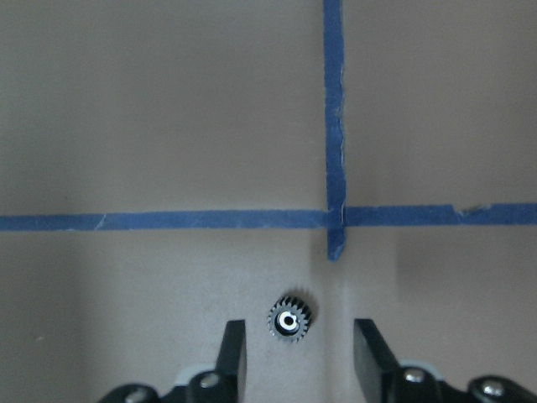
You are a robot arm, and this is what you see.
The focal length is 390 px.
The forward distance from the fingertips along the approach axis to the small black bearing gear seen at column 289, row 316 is 45 millimetres.
